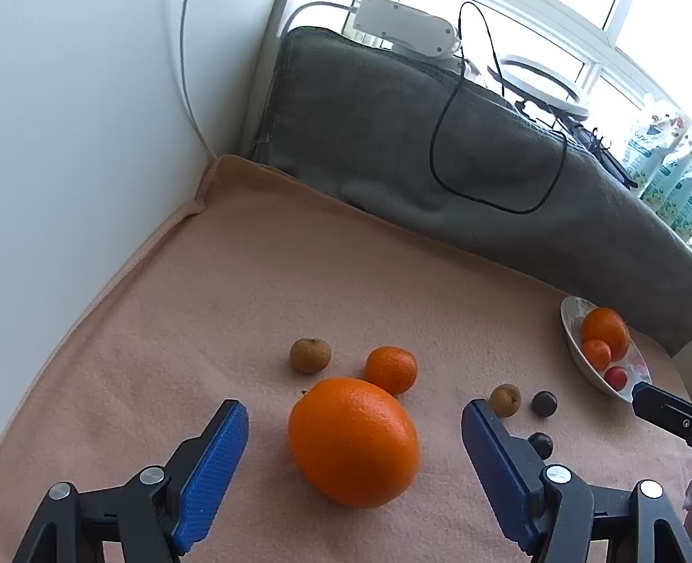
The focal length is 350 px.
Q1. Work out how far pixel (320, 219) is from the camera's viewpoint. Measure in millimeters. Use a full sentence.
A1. Measured from the camera, pixel (320, 219) is 387 millimeters away.

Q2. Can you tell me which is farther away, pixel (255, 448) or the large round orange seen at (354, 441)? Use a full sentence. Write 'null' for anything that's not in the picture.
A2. Comparing pixel (255, 448) with the large round orange seen at (354, 441), the object at greater depth is pixel (255, 448).

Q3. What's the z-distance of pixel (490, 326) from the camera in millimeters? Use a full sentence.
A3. Relative to the camera, pixel (490, 326) sits at a depth of 340 millimeters.

